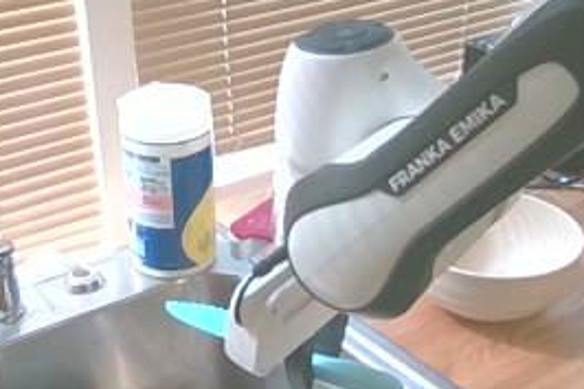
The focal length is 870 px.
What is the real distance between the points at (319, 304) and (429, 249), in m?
0.233
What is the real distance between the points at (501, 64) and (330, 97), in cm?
16.8
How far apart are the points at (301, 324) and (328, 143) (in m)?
0.170
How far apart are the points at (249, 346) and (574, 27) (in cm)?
35.7
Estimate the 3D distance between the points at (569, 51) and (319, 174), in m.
0.238
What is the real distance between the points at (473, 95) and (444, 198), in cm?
6.0
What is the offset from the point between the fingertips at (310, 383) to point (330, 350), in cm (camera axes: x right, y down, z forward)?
1.4, -3.6, -2.4
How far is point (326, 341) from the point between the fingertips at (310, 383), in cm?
5.2
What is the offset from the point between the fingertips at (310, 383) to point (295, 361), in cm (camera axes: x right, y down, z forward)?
-1.9, -3.0, -4.0
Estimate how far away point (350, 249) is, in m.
0.509
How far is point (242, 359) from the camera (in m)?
0.675
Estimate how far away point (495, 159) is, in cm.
44.5
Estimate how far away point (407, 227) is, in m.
0.488
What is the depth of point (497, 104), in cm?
43.4
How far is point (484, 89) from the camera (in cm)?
43.8
